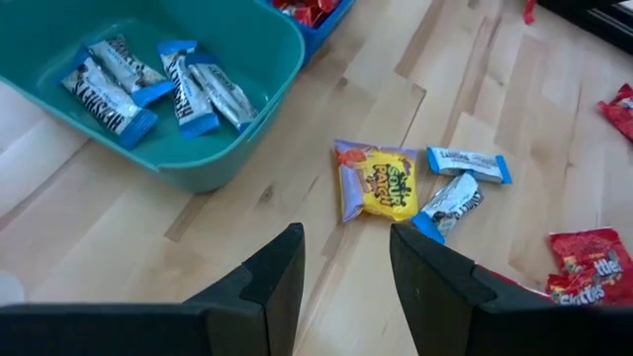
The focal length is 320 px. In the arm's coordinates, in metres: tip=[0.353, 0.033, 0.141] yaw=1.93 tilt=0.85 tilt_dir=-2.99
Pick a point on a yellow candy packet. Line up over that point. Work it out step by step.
Yellow candy packet: pixel (377, 168)
Spot straight below the gripper: (288, 294)
Gap right in the picture ~ 0.070 m
Gap up in the picture ~ 0.105 m
Picture right, in the arm's axes = (cos(yaw), sin(yaw)) = (cos(1.93), sin(1.93)) = (-0.352, 0.936)
Picture up, in the arm's axes = (-sin(yaw), cos(yaw)) = (-0.936, -0.352)
Move = gap right * picture right + gap up * picture up = 0.070 * (-0.352, 0.936) + 0.105 * (-0.936, -0.352) = (-0.123, 0.029) m
New position = tip + move = (0.353, 0.033) + (-0.123, 0.029) = (0.230, 0.062) m
Distance to move = sqrt((-0.123)**2 + 0.029**2) = 0.126 m
Lined up already (within 0.02 m)? 0.126 >= 0.02, so no
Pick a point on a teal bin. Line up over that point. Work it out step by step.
Teal bin: pixel (240, 30)
Spot straight below the gripper: (288, 294)
Gap right in the picture ~ -0.056 m
Gap up in the picture ~ 0.194 m
Picture right, in the arm's axes = (cos(yaw), sin(yaw)) = (cos(1.93), sin(1.93)) = (-0.352, 0.936)
Picture up, in the arm's axes = (-sin(yaw), cos(yaw)) = (-0.936, -0.352)
Move = gap right * picture right + gap up * picture up = -0.056 * (-0.352, 0.936) + 0.194 * (-0.936, -0.352) = (-0.162, -0.121) m
New position = tip + move = (0.353, 0.033) + (-0.162, -0.121) = (0.191, -0.088) m
Distance to move = sqrt((-0.162)**2 + (-0.121)**2) = 0.202 m
Lined up already (within 0.02 m)? 0.202 >= 0.02, so no
